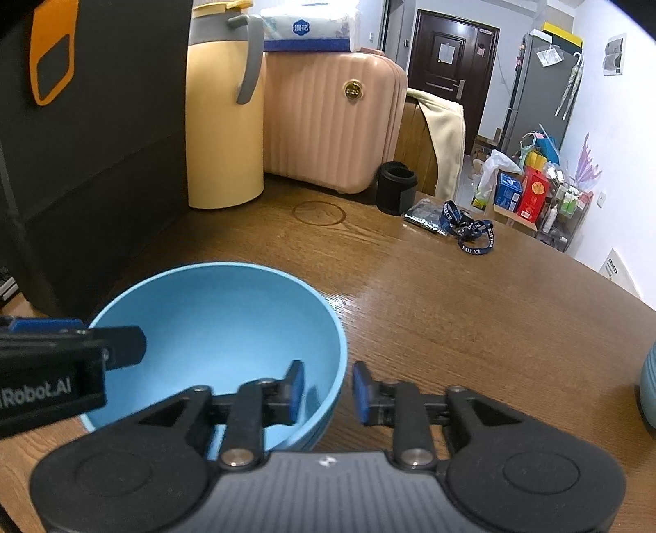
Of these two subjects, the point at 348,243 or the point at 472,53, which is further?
the point at 472,53

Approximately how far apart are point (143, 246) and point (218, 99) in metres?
0.22

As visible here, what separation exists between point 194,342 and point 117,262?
20.4 cm

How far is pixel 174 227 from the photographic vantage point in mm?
395

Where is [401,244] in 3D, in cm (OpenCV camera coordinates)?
(10.0, -7.3, 41.5)

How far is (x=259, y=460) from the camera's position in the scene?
0.06m

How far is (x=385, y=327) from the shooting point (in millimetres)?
299

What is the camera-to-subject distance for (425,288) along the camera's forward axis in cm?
35.0

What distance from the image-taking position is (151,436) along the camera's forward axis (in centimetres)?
5.7

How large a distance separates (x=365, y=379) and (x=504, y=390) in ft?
0.71

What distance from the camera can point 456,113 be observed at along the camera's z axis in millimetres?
567

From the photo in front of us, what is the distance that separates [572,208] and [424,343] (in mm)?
1870

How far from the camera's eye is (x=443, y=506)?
0.04m

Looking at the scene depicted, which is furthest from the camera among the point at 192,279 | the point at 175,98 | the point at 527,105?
the point at 527,105

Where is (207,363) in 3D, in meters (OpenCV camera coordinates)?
(-0.083, 0.046, 0.193)

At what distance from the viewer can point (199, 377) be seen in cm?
18.8

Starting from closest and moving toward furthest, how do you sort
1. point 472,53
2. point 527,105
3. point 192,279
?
point 192,279 → point 527,105 → point 472,53

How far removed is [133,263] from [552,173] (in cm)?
218.9

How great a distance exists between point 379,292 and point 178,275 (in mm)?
218

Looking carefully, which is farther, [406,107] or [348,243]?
[406,107]

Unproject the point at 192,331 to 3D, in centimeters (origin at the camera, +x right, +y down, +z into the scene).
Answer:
(-9.3, 2.3, 19.2)

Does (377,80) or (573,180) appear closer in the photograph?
(377,80)

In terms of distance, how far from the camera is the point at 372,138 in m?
0.41
